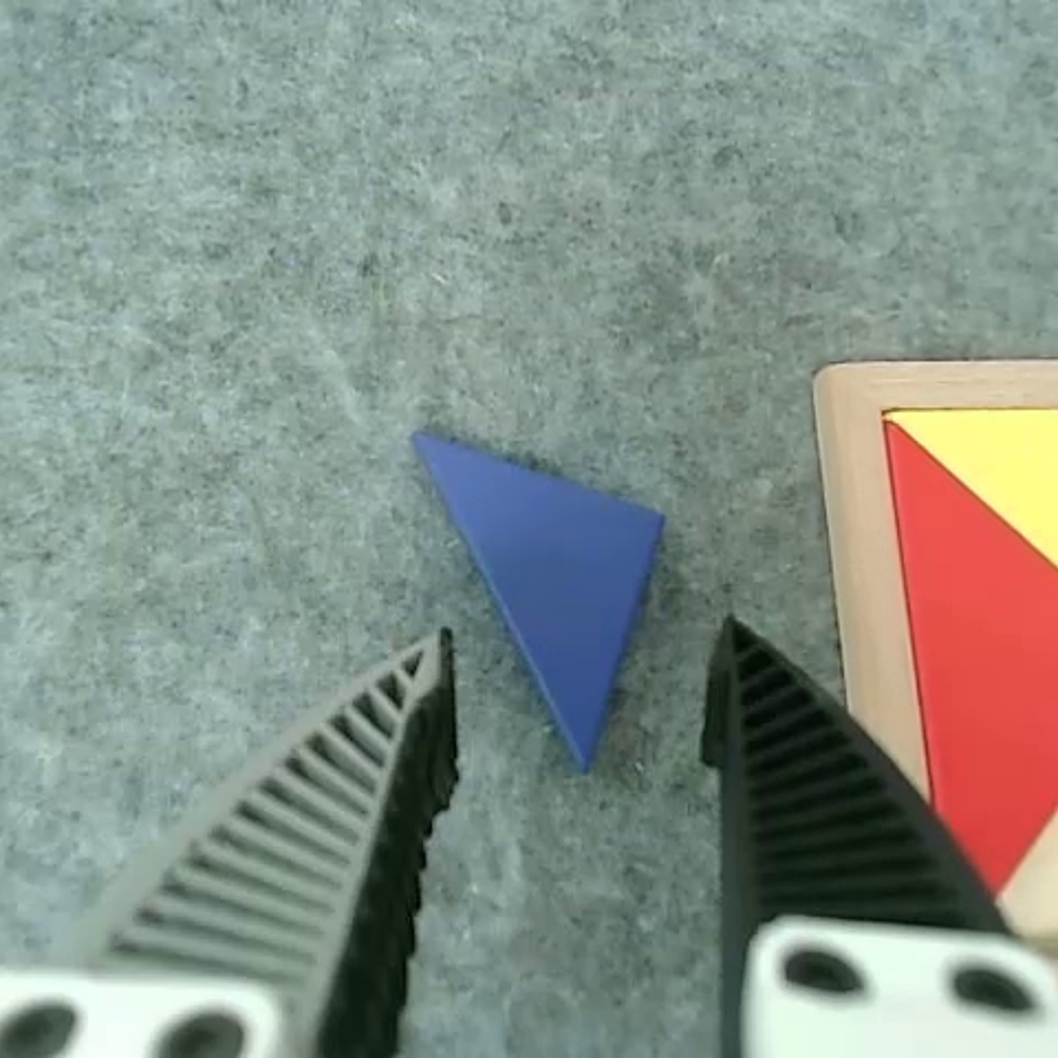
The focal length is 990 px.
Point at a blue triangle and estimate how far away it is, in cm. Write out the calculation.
Pixel: (552, 569)
Endpoints: (497, 603), (662, 518)
Apparent span = sqrt((662 - 497)^2 + (603 - 518)^2) = 186 px
Real span ≈ 3.3 cm
Distance = focal length * real span / apparent span = 990 * 3.3 / 186 = 17.6 cm
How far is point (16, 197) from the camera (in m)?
0.187
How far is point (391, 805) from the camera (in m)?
0.097
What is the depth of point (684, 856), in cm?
17.7
